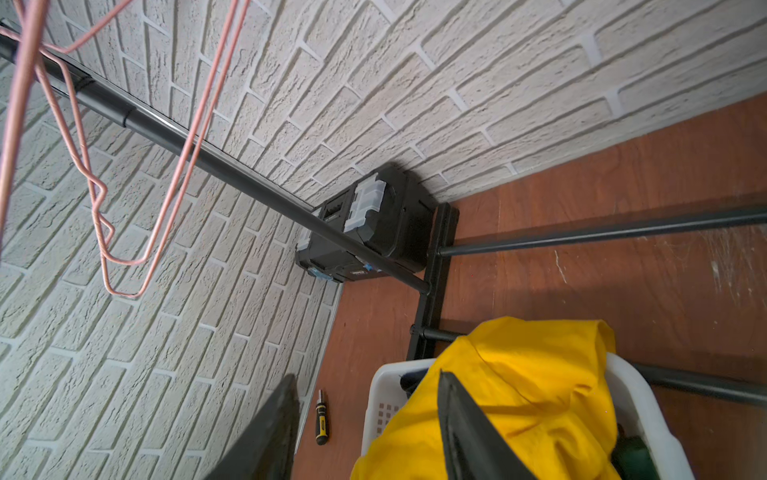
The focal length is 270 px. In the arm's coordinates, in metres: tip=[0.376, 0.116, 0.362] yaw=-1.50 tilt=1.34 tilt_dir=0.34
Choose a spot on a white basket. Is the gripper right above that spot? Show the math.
White basket: pixel (637, 411)
Going straight down, the gripper lands at: (595, 455)
Offset right in the image ≈ 0.036 m
Offset up in the image ≈ 0.026 m
Image right, in the arm's axes = (cos(yaw), sin(yaw)) = (cos(-1.50), sin(-1.50)) = (0.071, -0.997)
Image up, in the arm's axes = (-sin(yaw), cos(yaw)) = (0.997, 0.071)
Move = offset right × image right + offset up × image up = 0.036 × (0.071, -0.997) + 0.026 × (0.997, 0.071) = (0.028, -0.034) m
New position = tip + move = (0.376, 0.116) + (0.028, -0.034) = (0.404, 0.082) m
Distance to move = √(0.028² + (-0.034)²) = 0.044 m
Lined up (within 0.02 m)? 0.044 ≥ 0.02, so no
